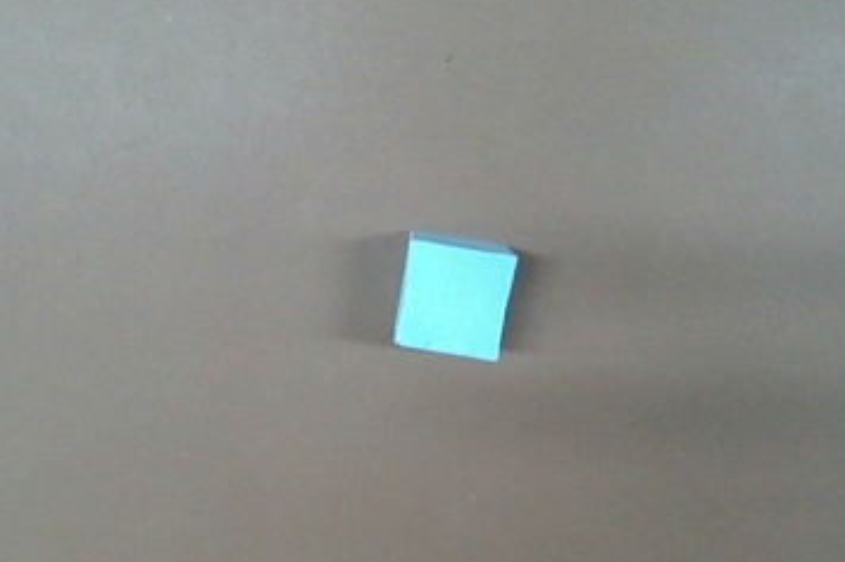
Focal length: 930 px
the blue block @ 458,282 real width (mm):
59
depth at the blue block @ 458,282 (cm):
50.6
